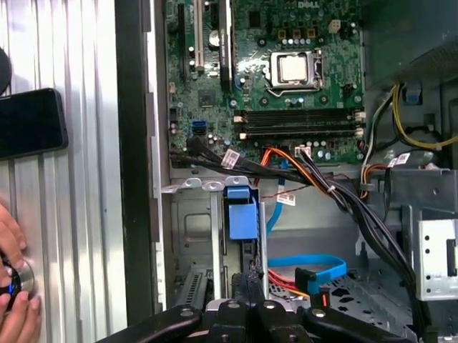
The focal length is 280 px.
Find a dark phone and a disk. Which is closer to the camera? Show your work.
Dark phone: at (31, 123), depth ≈ 35.6 cm
Disk: at (241, 215), depth ≈ 21.5 cm
Comparison: 21.5 < 35.6
Closer: disk
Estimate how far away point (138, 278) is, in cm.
19.7
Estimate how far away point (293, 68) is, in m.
0.349
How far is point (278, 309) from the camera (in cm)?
11.7
